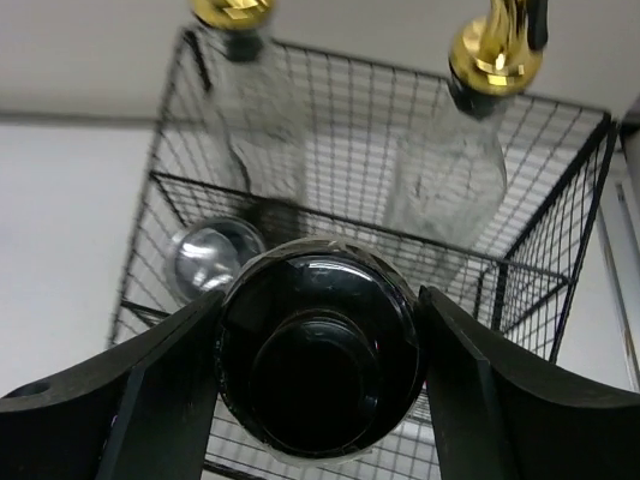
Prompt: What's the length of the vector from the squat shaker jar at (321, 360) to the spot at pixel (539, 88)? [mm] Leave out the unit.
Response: 493

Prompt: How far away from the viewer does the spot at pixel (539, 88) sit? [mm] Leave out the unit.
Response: 500

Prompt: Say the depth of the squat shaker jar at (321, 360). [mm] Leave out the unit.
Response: 114

